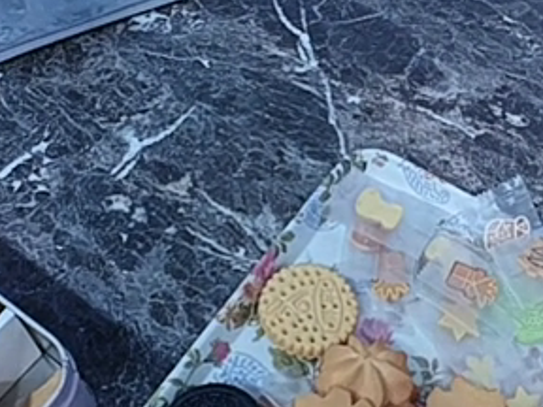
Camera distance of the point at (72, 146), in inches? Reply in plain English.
From where the picture was taken, the point at (72, 146) is about 14.6 inches away.
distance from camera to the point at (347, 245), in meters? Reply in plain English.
From where the picture was taken, the point at (347, 245) is about 0.332 meters away.
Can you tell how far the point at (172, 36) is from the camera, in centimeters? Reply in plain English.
The distance between the lens and the point at (172, 36) is 43.1 centimeters.
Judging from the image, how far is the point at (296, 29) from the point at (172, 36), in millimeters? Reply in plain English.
The point at (172, 36) lies at a distance from the point at (296, 29) of about 87 millimeters.
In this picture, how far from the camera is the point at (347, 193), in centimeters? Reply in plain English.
The distance from the camera to the point at (347, 193) is 34.8 centimeters.
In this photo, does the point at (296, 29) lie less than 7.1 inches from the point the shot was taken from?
No.
